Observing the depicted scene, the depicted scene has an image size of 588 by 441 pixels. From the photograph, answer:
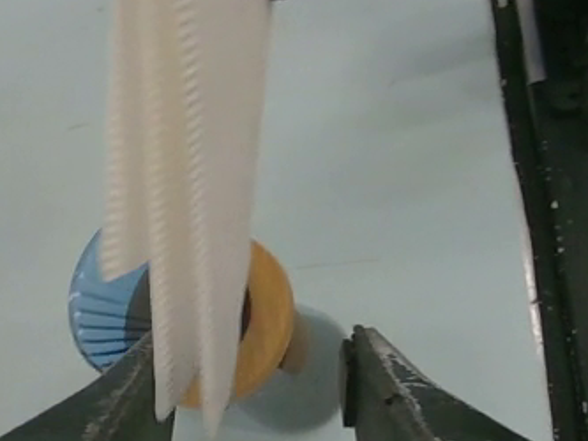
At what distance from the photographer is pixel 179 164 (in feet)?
0.426

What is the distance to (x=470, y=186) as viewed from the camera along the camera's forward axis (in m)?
0.504

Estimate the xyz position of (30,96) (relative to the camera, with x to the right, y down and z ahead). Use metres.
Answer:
(-0.276, -0.130, 0.720)

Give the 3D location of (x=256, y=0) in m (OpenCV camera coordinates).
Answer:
(-0.010, -0.056, 0.180)

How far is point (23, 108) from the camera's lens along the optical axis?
71.6cm

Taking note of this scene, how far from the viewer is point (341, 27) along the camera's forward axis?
0.603m

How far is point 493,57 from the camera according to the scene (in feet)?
1.771

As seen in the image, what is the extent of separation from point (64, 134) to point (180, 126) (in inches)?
23.27

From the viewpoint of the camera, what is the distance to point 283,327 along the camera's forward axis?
0.355 meters

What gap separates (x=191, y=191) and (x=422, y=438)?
6.8cm

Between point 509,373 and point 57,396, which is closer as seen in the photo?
point 509,373

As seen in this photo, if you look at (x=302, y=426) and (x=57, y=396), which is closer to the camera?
(x=302, y=426)

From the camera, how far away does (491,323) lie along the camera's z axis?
46.0cm

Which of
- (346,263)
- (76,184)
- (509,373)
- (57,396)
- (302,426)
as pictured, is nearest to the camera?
(509,373)

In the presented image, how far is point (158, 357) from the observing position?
0.410 feet

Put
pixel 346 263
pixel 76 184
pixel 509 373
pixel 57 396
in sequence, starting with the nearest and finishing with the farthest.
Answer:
pixel 509 373 → pixel 346 263 → pixel 57 396 → pixel 76 184

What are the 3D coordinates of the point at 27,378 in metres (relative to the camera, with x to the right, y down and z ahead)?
(-0.230, 0.136, 0.579)

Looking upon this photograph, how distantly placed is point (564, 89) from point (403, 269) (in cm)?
16.9

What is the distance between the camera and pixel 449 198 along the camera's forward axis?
50.6 cm

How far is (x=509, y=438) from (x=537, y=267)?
402 millimetres

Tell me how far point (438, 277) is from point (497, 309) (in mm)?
45

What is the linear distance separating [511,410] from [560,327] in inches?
2.46
